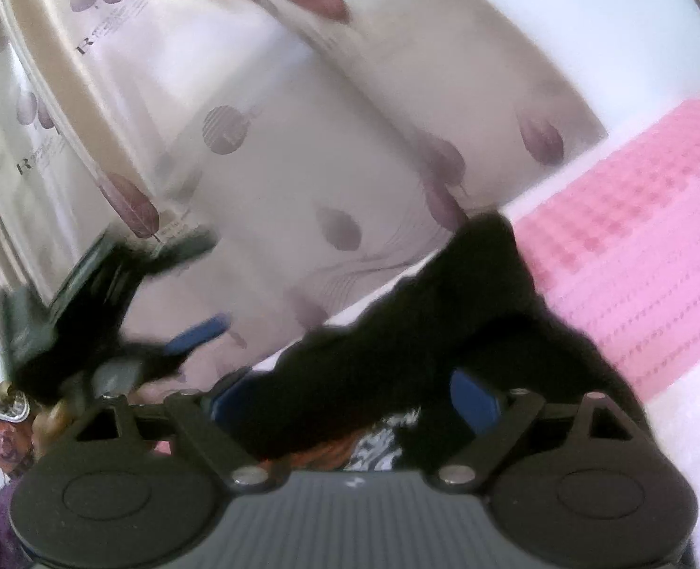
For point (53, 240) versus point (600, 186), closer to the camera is point (600, 186).
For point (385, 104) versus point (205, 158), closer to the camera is point (385, 104).
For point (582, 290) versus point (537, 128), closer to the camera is point (582, 290).
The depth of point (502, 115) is 38.0 centimeters.
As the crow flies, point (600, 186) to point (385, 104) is 27.3 centimeters.
